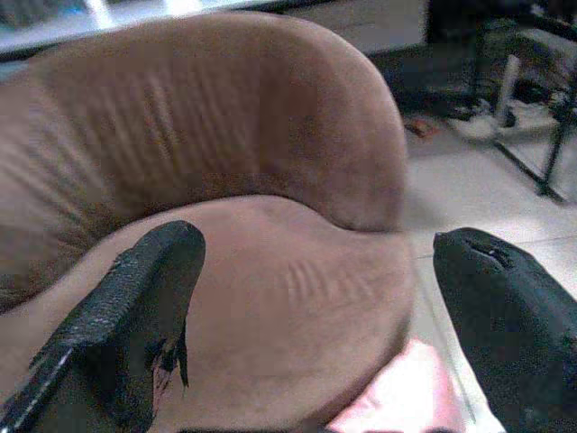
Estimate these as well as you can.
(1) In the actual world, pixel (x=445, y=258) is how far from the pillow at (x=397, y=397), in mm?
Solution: 439
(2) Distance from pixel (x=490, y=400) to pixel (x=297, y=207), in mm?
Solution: 684
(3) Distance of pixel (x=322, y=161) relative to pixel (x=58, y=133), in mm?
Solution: 508
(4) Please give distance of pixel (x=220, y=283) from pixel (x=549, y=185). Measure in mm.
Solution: 1148
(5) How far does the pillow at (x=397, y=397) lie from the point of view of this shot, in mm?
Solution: 465
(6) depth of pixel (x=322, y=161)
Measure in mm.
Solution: 648
